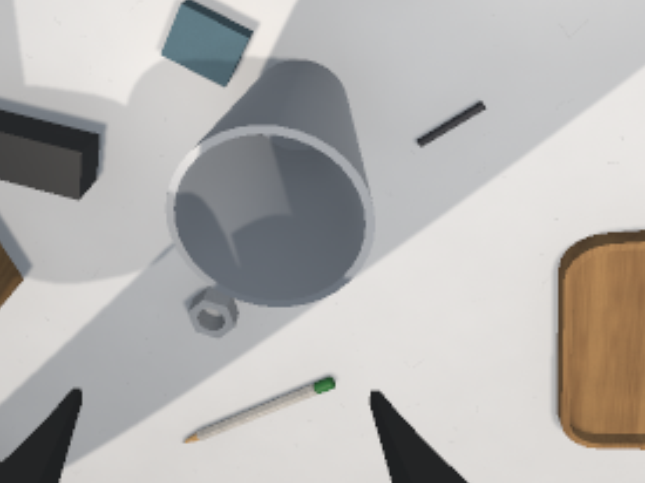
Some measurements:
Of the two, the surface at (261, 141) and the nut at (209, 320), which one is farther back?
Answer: the nut at (209, 320)
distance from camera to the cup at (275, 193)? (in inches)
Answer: about 10.4 inches
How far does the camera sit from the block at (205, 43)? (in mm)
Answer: about 258 millimetres
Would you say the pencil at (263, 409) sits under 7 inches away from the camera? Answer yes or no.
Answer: no
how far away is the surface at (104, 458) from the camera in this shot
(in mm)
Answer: about 448 millimetres
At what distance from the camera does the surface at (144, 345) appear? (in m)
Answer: about 0.381 metres
